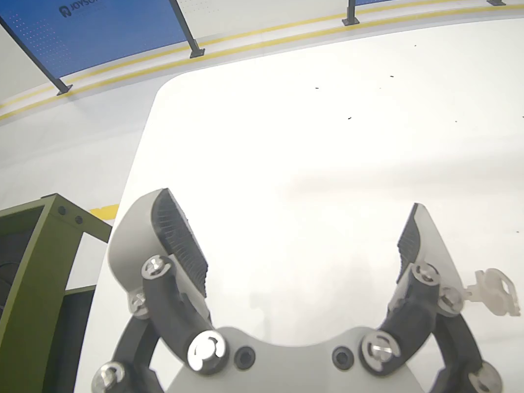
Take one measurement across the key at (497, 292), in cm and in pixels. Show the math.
Actual size ≈ 2.8 cm
Edge pixels: (476, 281), (518, 303)
Size in pixels = √((518 − 476)² + (303 − 281)²) = 47 px
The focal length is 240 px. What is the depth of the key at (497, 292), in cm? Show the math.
Depth = focal length × actual size ÷ size in pixels = 240 × 2.8 ÷ 47 = 14.3 cm
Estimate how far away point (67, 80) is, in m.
2.343
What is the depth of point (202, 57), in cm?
216.1
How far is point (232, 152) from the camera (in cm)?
27.2
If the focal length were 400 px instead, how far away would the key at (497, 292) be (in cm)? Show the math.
Depth = focal length × actual size ÷ size in pixels = 400 × 2.8 ÷ 47 = 23.8 cm
